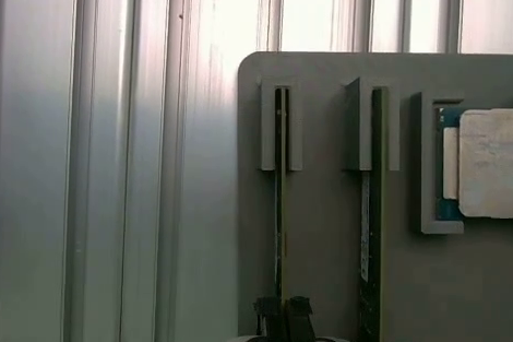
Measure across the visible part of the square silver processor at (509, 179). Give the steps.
Physical span ~ 4.3 cm
Edges: (509, 218), (510, 110)
Span in pixels = sqrt((510 - 509)**2 + (218 - 110)**2) = 108 px
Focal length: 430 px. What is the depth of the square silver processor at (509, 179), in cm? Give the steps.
Depth = focal length * physical span / span in pixels = 430 * 4.3 / 108 = 17.1 cm
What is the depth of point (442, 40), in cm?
19.0
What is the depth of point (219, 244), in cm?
18.5
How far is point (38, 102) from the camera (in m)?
0.184
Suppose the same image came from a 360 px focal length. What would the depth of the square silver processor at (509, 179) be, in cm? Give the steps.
Depth = focal length * physical span / span in pixels = 360 * 4.3 / 108 = 14.3 cm
